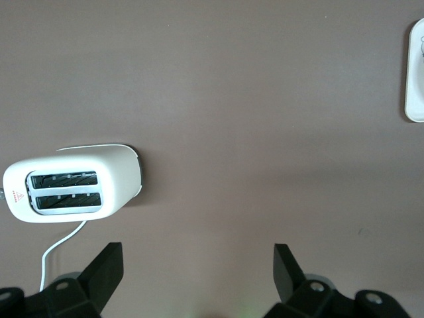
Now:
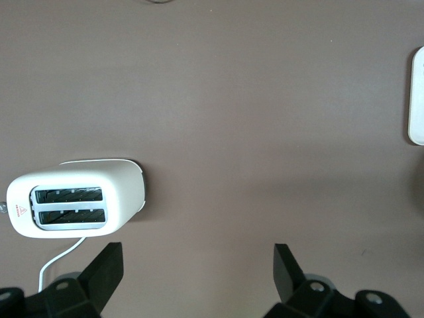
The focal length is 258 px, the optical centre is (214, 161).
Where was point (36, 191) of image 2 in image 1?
[32, 177]
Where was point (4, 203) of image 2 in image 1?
[1, 189]
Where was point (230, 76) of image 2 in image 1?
[223, 57]
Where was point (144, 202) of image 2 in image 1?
[141, 187]
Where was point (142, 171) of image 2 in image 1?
[137, 155]
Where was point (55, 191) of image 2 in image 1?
[51, 177]
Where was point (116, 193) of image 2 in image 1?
[111, 177]
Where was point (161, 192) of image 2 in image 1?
[158, 176]
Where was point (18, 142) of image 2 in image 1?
[14, 130]
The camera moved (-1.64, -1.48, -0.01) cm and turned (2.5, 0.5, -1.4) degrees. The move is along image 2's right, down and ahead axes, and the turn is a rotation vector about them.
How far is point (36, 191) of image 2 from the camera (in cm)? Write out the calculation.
Match in image 1: (32, 177)
Lens distortion: small
Without the rotation = (32, 177) rotated by (-2.5, -0.5, 1.4) degrees = (28, 184)
Shift in x = 28 − 36 = -8 px, too small to triangulate
Depth by eye ≈ 47.9 cm
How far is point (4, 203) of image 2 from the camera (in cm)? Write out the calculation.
Match in image 1: (1, 189)
Lens distortion: small
Without the rotation = (1, 189) rotated by (-2.5, -0.5, 1.4) degrees = (-5, 195)
Shift in x = -5 − 4 = -9 px, too small to triangulate
Depth by eye ≈ 47.6 cm
